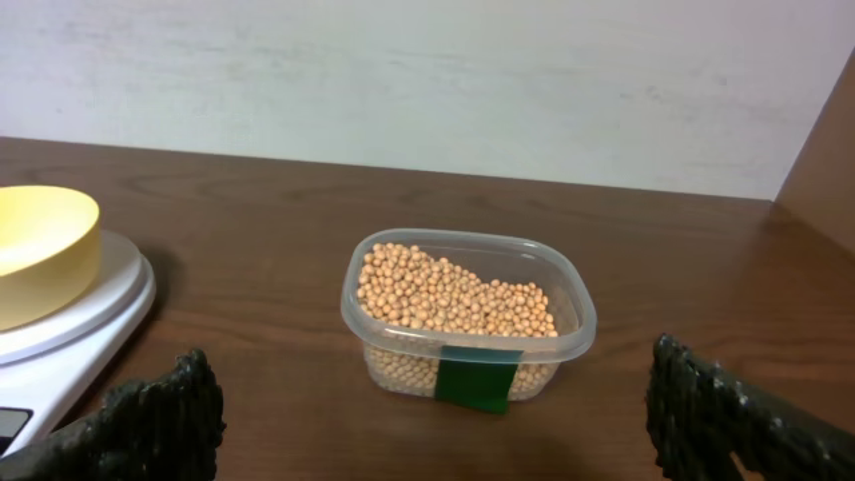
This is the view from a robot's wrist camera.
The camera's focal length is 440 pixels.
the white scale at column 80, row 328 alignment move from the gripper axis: left by 219 millimeters / down by 95 millimeters
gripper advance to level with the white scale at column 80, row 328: 152 millimeters
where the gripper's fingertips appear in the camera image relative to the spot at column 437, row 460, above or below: above
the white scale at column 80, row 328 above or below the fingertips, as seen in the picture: above
